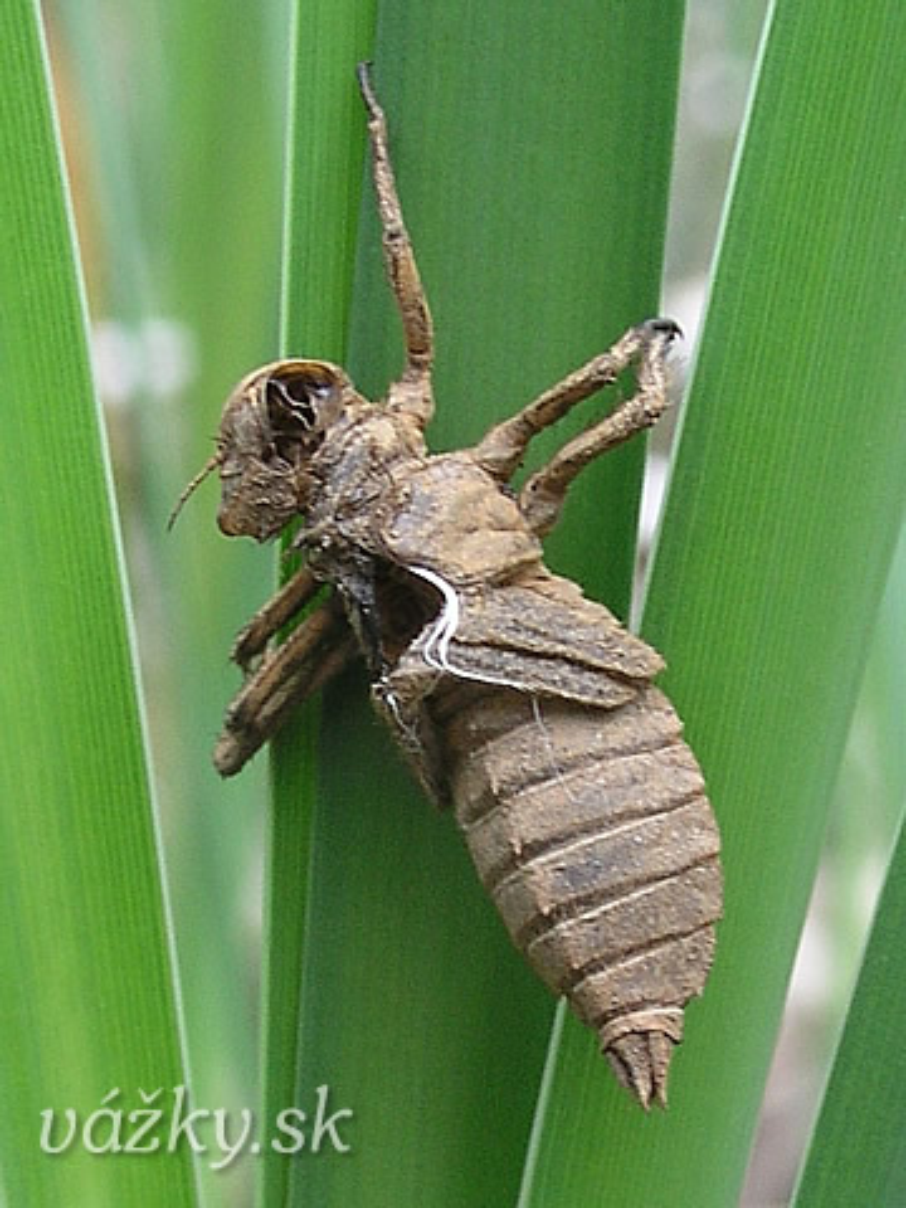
distance camera the white thread seen at [446, 635]
A: 187 millimeters B: 305 millimeters C: 71 millimeters D: 115 millimeters
C
Tell me the distance from the camera to the brown exoskeleton.
A: 151 millimeters B: 71 millimeters C: 33 millimeters D: 16 millimeters
B
Say the depth of point [829, 371].
A: 94 millimeters B: 64 millimeters
B
Measure the brown exoskeleton seen at [489, 655] to point [190, 99], straight line.
A: 44 millimeters B: 26 millimeters
B
I want to know how far the white thread seen at [446, 635] is from point [829, 371].
A: 27 millimeters B: 14 millimeters
B
